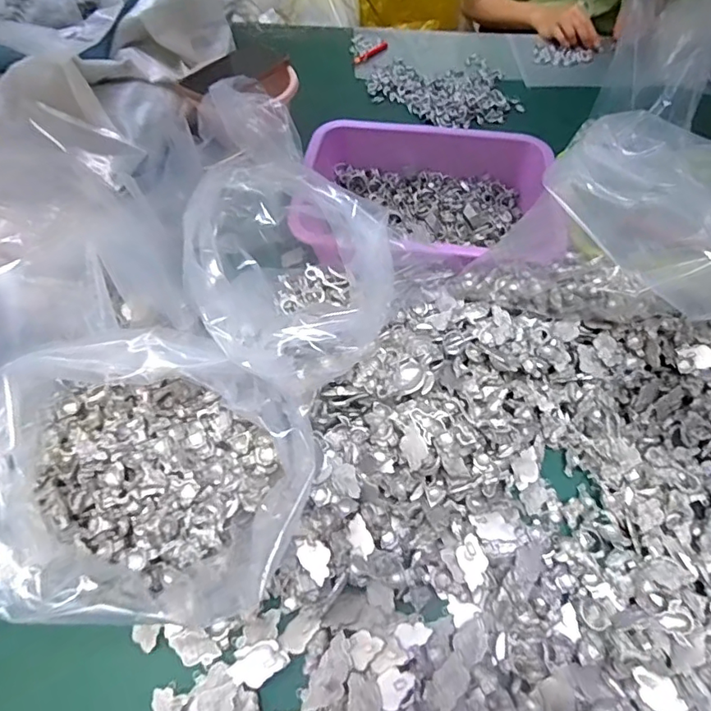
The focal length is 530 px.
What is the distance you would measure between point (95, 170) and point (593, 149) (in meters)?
0.533

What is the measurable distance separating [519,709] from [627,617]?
107 millimetres

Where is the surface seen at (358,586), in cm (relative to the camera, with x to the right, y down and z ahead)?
(0.4, 17.8, 43.4)

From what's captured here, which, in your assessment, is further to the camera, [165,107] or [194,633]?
[165,107]

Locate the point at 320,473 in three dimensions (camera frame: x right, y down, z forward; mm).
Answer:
(-27, 96, 454)

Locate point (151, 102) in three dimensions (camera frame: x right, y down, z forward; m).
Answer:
(-0.271, -0.340, 0.698)

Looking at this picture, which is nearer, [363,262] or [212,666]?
[212,666]

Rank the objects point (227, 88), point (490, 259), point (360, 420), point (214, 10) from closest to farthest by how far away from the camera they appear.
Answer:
1. point (360, 420)
2. point (490, 259)
3. point (227, 88)
4. point (214, 10)

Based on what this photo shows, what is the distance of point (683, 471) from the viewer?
462mm

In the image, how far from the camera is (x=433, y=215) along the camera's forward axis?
0.639 meters

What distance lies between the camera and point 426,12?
4.399 feet

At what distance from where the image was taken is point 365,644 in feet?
1.349

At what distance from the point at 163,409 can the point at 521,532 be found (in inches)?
12.08

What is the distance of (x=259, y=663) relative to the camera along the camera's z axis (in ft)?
1.339

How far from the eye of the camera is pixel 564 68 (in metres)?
0.886

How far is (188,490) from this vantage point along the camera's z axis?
41.8cm

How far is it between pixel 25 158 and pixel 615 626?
2.361 feet

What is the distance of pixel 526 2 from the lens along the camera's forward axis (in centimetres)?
100.7

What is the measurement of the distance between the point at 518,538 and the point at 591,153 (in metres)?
0.306

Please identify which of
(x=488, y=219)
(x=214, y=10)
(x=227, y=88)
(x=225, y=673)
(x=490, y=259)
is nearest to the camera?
(x=225, y=673)

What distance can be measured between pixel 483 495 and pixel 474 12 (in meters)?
1.064

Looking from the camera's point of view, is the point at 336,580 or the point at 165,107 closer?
the point at 336,580

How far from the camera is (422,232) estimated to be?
62.6 centimetres
